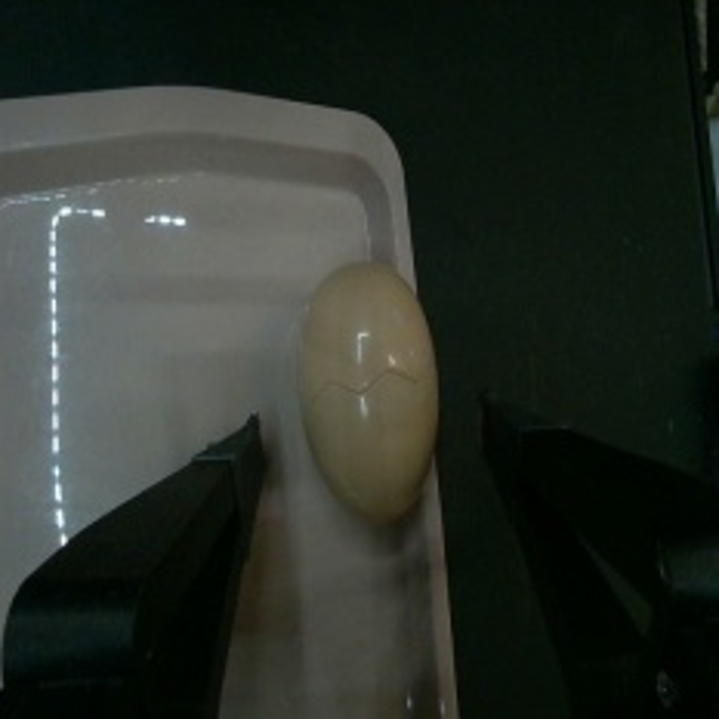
lens-to-egg at (x=368, y=387) distance = 5.8 inches.
tray visible = True.
pixel (x=121, y=137) z-depth = 6.5 inches.
